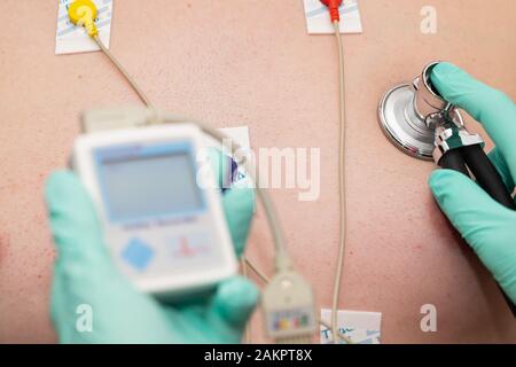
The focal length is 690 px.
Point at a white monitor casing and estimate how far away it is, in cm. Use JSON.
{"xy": [163, 235], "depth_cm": 31.9}
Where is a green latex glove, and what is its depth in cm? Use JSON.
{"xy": [119, 294], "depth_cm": 31.6}
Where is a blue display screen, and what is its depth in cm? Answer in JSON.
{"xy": [148, 181], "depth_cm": 32.3}
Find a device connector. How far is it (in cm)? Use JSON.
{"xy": [289, 309], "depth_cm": 31.5}
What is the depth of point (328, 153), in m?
0.477
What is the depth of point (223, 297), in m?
0.324
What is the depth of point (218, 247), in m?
0.320
